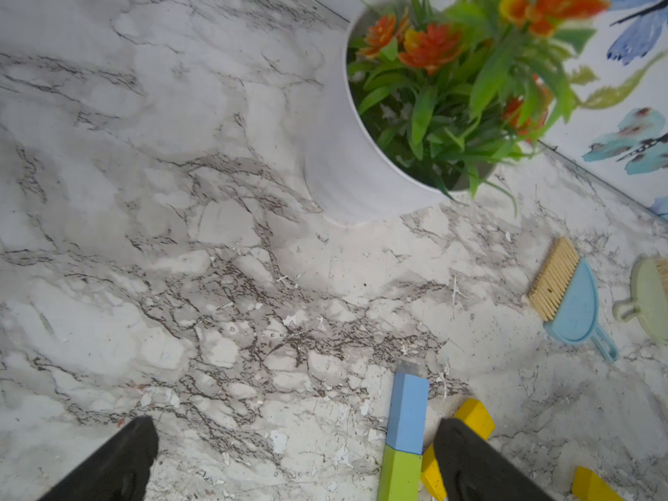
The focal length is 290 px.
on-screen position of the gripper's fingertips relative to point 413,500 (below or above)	Above
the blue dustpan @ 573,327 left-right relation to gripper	Right
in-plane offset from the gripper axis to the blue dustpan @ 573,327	Right 352 mm, down 142 mm
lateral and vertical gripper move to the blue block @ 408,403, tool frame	Right 104 mm, down 135 mm
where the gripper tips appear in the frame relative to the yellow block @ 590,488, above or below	Above
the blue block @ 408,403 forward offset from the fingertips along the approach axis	120 mm
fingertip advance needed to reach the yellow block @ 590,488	118 mm
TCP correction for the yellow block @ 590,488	Right 327 mm, down 260 mm
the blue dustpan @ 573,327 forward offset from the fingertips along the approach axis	230 mm
